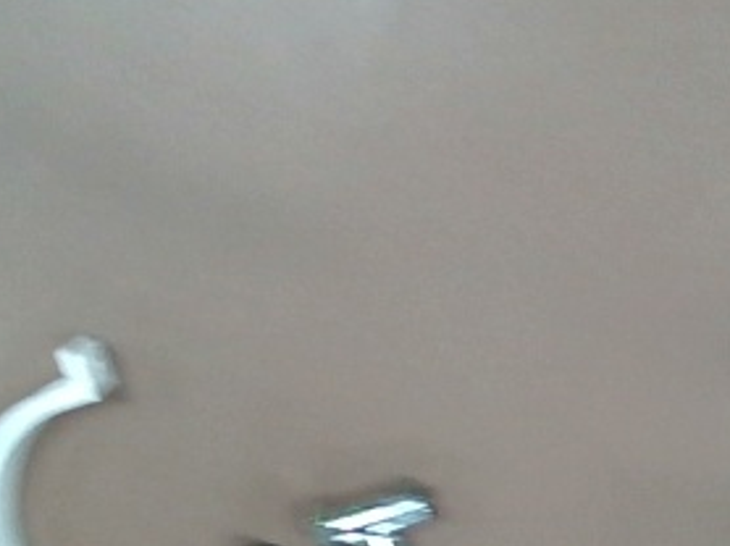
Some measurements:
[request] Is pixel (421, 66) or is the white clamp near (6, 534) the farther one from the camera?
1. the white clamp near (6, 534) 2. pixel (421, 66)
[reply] 1
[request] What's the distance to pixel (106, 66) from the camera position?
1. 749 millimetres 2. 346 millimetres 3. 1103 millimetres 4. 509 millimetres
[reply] 4
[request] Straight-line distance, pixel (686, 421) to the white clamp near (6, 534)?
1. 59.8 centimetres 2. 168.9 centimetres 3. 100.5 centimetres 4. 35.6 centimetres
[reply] 4
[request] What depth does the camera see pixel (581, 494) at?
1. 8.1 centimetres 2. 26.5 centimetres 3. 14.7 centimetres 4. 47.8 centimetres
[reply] 4
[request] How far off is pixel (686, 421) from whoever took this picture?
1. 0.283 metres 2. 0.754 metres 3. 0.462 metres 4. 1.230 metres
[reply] 3
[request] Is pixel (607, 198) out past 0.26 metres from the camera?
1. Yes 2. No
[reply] 1
